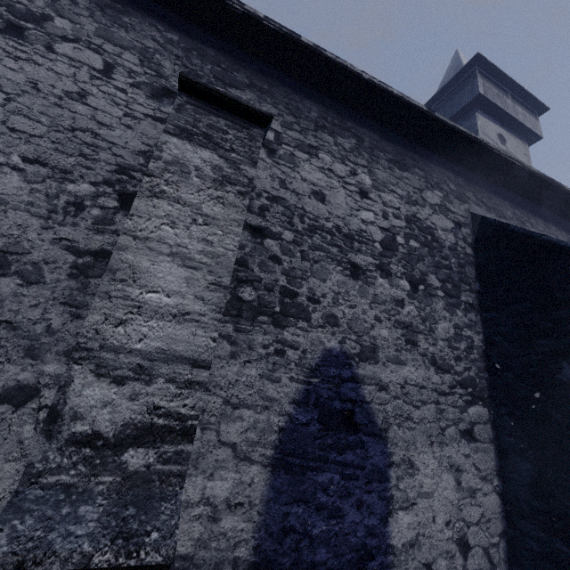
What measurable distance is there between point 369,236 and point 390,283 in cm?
65

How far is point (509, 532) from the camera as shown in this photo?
10.3 feet

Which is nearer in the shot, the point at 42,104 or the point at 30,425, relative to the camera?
the point at 30,425

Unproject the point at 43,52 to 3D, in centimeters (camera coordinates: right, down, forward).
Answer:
(-225, -216, 266)

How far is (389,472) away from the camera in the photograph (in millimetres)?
2809

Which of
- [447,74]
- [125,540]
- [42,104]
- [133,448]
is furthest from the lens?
[447,74]

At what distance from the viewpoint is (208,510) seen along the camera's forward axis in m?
2.16

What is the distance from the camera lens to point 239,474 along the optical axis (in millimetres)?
2305

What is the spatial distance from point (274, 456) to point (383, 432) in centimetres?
119

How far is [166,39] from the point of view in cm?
324

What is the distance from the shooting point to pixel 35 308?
2.10 meters

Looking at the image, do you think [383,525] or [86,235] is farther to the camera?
[383,525]

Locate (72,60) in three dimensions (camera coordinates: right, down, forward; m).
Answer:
(-2.05, -2.17, 2.75)

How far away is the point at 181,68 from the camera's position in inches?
126

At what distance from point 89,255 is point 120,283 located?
121cm

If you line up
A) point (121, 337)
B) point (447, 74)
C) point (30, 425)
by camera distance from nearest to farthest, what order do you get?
1. point (121, 337)
2. point (30, 425)
3. point (447, 74)

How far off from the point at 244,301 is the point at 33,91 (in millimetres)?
2637

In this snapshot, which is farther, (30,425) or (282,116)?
(282,116)

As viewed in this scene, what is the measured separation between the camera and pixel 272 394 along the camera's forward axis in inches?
102

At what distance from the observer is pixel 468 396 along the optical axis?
3.48m

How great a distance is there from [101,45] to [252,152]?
2.38m

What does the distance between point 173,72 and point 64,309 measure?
276 centimetres

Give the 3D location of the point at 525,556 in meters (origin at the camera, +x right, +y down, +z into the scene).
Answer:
(2.50, 2.81, 2.96)
